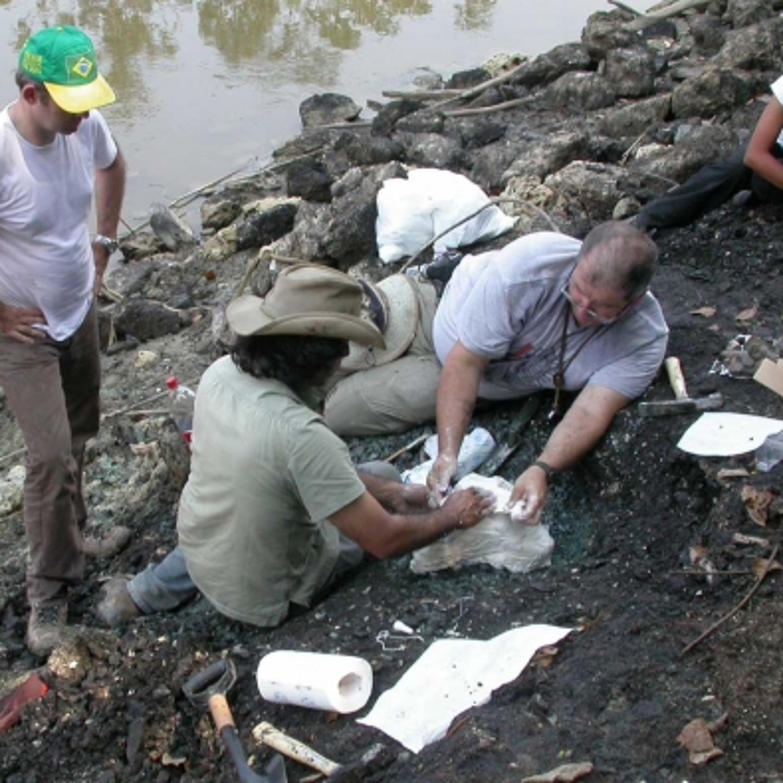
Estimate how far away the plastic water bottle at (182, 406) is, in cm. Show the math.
Opposite edges: (179, 381), (187, 443)
Physical size: about 32.6 cm
Size in the image = sqrt((187 - 179)^2 + (443 - 381)^2) = 63 px
Focal length: about 1110 px
Depth = focal length * physical size / size in the image = 1110 * 32.6 / 63 = 574.4 cm
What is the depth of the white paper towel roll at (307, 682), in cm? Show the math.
Opposite edges: (255, 674), (372, 687)
Physical size: about 36.6 cm
Size in the image = sqrt((372 - 255)^2 + (687 - 674)^2) = 118 px
Depth = focal length * physical size / size in the image = 1110 * 36.6 / 118 = 344.3 cm
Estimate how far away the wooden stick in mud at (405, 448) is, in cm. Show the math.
Opposite edges: (386, 461), (429, 435)
Physical size: about 23.8 cm
Size in the image = sqrt((429 - 386)^2 + (461 - 435)^2) = 50 px
Depth = focal length * physical size / size in the image = 1110 * 23.8 / 50 = 528.4 cm
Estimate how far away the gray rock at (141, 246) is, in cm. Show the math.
Opposite edges: (120, 253), (157, 239)
Physical size: about 34.3 cm
Size in the image = sqrt((157 - 120)^2 + (253 - 239)^2) = 40 px
Depth = focal length * physical size / size in the image = 1110 * 34.3 / 40 = 951.8 cm
